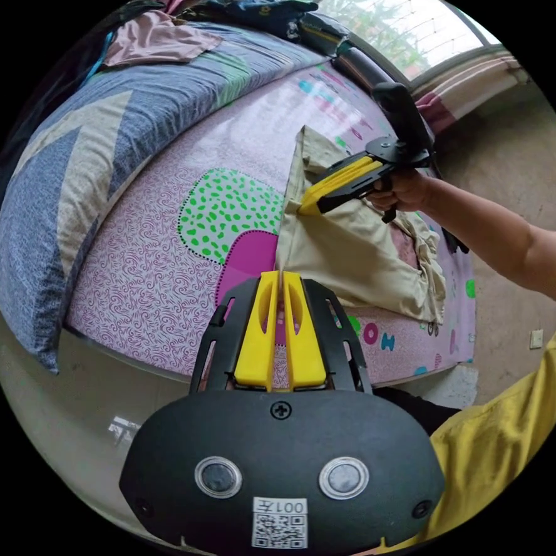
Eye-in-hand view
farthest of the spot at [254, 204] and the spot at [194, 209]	The spot at [254, 204]
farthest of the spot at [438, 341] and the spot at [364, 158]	The spot at [438, 341]
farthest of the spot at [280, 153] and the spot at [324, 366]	The spot at [280, 153]
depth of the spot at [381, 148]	6.6 inches
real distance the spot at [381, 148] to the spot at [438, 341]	27.7 inches
